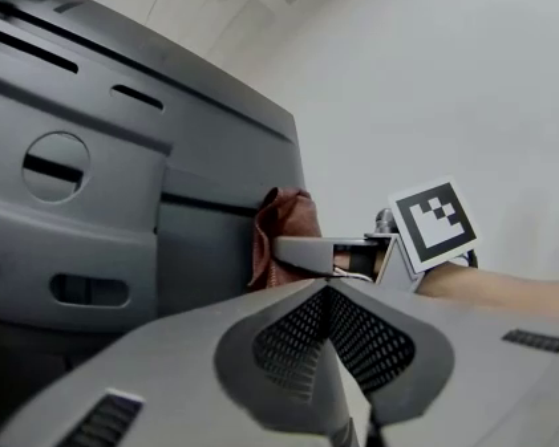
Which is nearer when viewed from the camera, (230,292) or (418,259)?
(418,259)

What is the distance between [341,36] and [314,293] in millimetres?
848

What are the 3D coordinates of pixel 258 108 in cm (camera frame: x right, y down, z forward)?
(-3.9, -18.2, 28.8)

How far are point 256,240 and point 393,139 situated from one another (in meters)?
0.420

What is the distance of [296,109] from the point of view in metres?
0.662

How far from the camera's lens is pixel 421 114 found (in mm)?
352

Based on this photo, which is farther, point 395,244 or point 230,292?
point 230,292

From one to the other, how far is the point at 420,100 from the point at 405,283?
471 millimetres

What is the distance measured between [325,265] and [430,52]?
60.1 cm

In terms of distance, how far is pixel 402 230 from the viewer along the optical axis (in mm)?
136

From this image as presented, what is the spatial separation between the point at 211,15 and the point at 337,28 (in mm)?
1022

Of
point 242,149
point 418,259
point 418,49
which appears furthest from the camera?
point 418,49

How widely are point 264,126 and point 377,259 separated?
0.804ft

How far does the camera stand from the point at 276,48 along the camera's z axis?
802 millimetres

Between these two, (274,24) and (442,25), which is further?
(274,24)

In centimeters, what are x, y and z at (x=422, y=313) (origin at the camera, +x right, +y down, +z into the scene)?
(5.2, 3.7, 6.3)

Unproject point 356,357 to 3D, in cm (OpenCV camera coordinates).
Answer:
(3.4, 6.7, 8.7)

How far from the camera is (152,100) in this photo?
17.1cm

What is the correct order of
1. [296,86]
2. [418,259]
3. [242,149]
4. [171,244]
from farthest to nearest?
[296,86]
[242,149]
[171,244]
[418,259]

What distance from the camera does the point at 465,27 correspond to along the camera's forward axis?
218mm

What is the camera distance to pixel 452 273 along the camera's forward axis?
0.129 metres

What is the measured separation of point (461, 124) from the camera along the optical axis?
28.7 centimetres

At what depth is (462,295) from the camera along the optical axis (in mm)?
115
